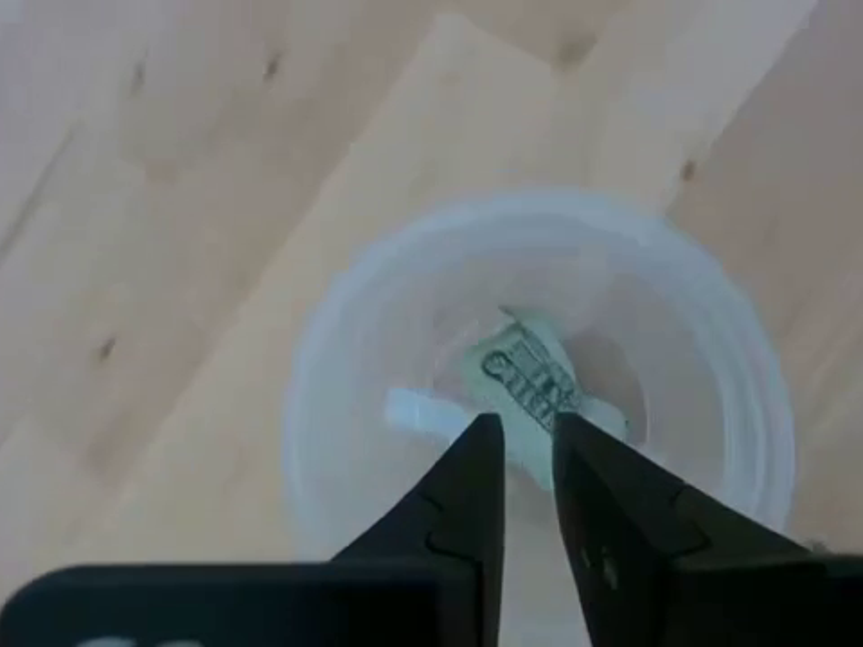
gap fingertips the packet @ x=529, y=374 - 0.054 m
